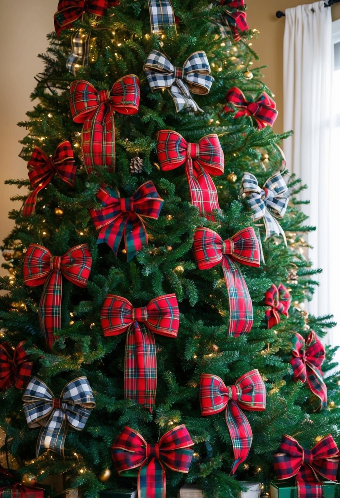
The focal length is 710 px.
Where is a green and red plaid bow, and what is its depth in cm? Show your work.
Position in the image: (140, 339)
Endpoints: (140, 308), (141, 403)
Apparent size = √((141 − 140)² + (403 − 308)²) = 95 px
True size ≈ 24.5 cm
Distance from the camera = focal length × true size ÷ apparent size = 710 × 24.5 ÷ 95 = 183.1 cm
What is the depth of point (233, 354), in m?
1.822
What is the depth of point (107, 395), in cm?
182.9
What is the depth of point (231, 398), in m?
1.823
